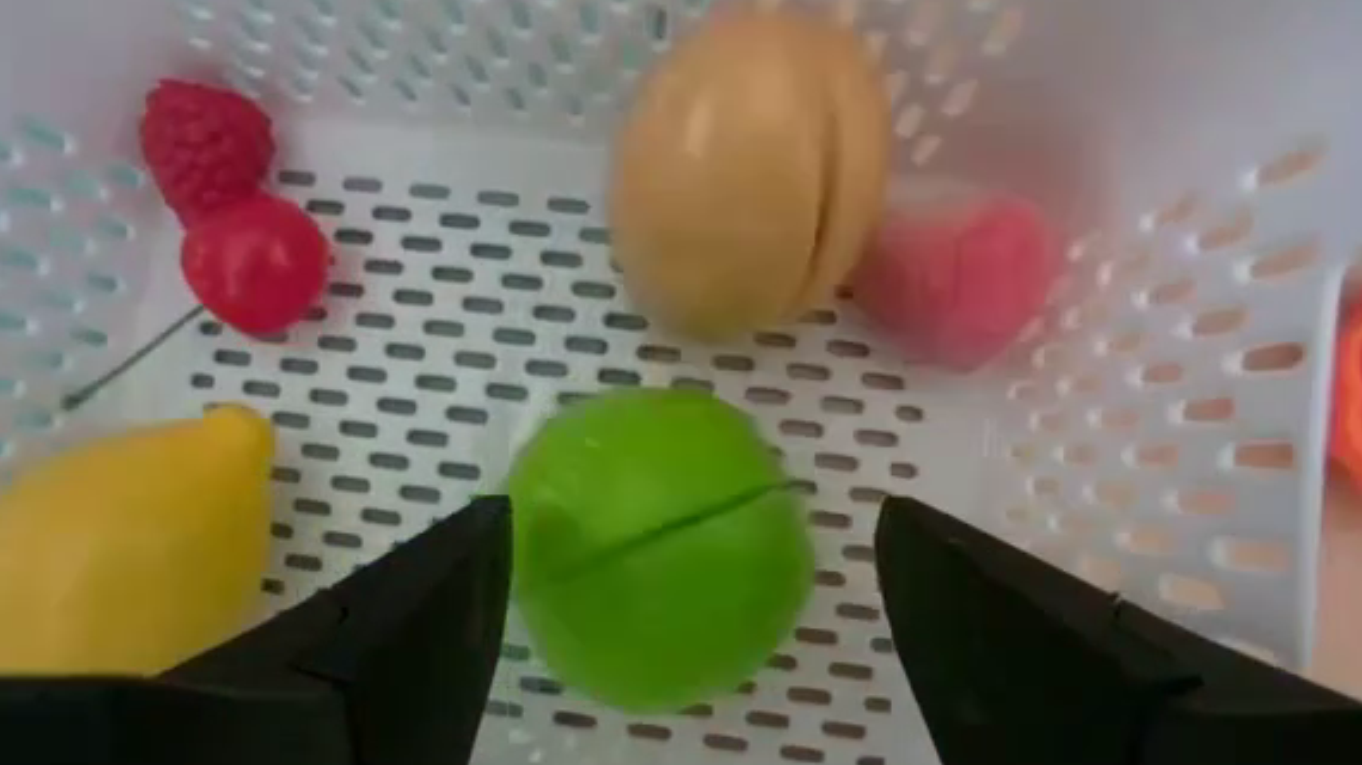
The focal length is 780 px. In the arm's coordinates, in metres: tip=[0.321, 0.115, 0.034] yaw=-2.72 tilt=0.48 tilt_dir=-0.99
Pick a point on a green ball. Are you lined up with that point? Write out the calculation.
Green ball: pixel (655, 546)
Spot straight below the gripper: (702, 532)
Gap right in the image ≈ -0.008 m
Gap up in the image ≈ -0.002 m
Image right, in the arm's axes = (cos(yaw), sin(yaw)) = (cos(-2.72), sin(-2.72)) = (-0.912, -0.409)
Image up, in the arm's axes = (-sin(yaw), cos(yaw)) = (0.409, -0.912)
Move = gap right * image right + gap up * image up = -0.008 * (-0.912, -0.409) + (-0.002) * (0.409, -0.912) = (0.006, 0.005) m
New position = tip + move = (0.321, 0.115) + (0.006, 0.005) = (0.327, 0.120) m
Length of the move = sqrt(0.006^2 + 0.005^2) = 0.008 m
Lined up (within 0.02 m)? 0.008 < 0.02, so yes
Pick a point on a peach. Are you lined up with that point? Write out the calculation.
Peach: pixel (749, 168)
Spot straight below the gripper: (702, 532)
Gap right in the image ≈ 0.007 m
Gap up in the image ≈ 0.053 m
Image right, in the arm's axes = (cos(yaw), sin(yaw)) = (cos(-2.72), sin(-2.72)) = (-0.912, -0.409)
Image up, in the arm's axes = (-sin(yaw), cos(yaw)) = (0.409, -0.912)
Move = gap right * image right + gap up * image up = 0.007 * (-0.912, -0.409) + 0.053 * (0.409, -0.912) = (0.015, -0.051) m
New position = tip + move = (0.321, 0.115) + (0.015, -0.051) = (0.336, 0.064) m
Length of the move = sqrt(0.015^2 + (-0.051)^2) = 0.053 m
Lined up (within 0.02 m)? 0.053 >= 0.02, so no
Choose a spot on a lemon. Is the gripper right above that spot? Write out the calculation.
Lemon: pixel (111, 548)
Spot straight below the gripper: (702, 532)
Gap right in the image ≈ -0.093 m
Gap up in the image ≈ -0.003 m
Image right, in the arm's axes = (cos(yaw), sin(yaw)) = (cos(-2.72), sin(-2.72)) = (-0.912, -0.409)
Image up, in the arm's axes = (-sin(yaw), cos(yaw)) = (0.409, -0.912)
Move = gap right * image right + gap up * image up = -0.093 * (-0.912, -0.409) + (-0.003) * (0.409, -0.912) = (0.084, 0.041) m
New position = tip + move = (0.321, 0.115) + (0.084, 0.041) = (0.405, 0.156) m
Length of the move = sqrt(0.084^2 + 0.041^2) = 0.093 m
Lined up (within 0.02 m)? 0.093 >= 0.02, so no
